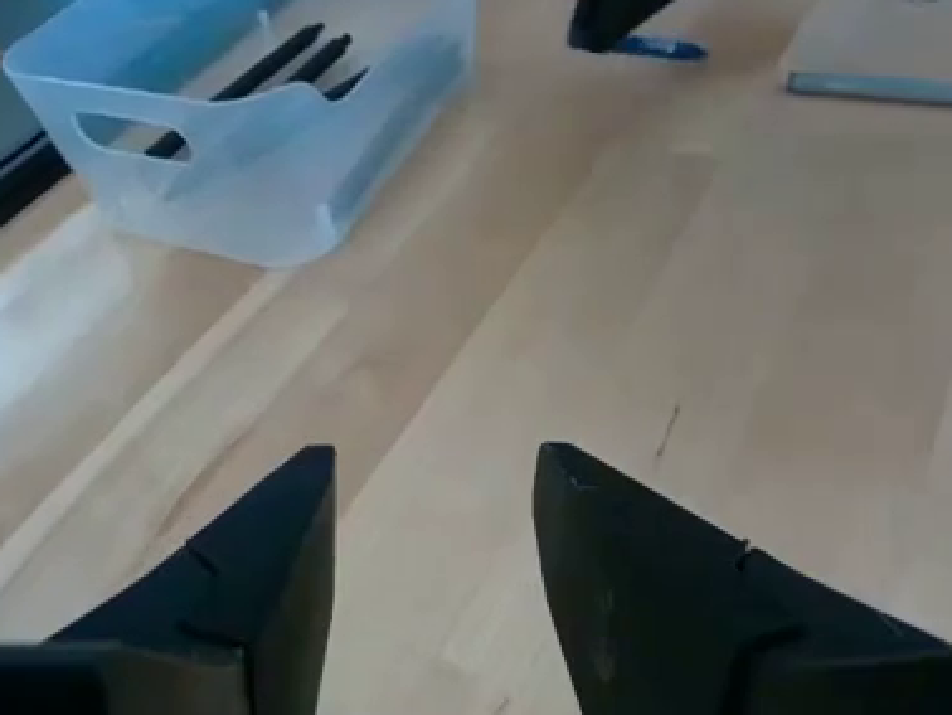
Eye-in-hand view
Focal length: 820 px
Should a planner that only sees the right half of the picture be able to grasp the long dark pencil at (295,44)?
No
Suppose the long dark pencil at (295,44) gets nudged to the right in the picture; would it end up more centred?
Yes
